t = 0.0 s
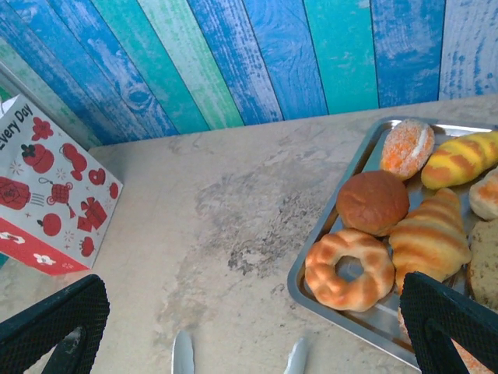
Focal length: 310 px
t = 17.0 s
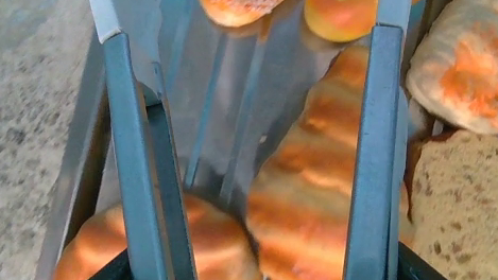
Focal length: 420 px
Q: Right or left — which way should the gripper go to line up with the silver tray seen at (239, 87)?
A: left
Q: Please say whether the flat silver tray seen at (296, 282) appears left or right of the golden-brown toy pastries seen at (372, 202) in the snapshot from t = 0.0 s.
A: left
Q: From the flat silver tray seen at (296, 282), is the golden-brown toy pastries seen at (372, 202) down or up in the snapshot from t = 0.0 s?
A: up
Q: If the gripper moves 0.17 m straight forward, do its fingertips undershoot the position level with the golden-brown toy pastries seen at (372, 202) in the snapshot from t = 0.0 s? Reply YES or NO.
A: YES
